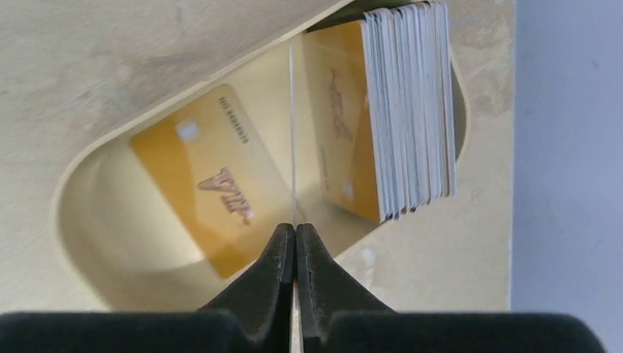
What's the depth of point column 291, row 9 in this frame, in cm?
22.5 centimeters.
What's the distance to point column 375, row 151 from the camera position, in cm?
19.3 centimeters.
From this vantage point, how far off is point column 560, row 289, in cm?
31.4 centimeters.
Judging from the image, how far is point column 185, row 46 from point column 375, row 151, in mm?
101 millimeters.
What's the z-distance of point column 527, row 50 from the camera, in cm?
30.8 centimeters.
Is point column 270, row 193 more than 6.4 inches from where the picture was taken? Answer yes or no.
Yes.
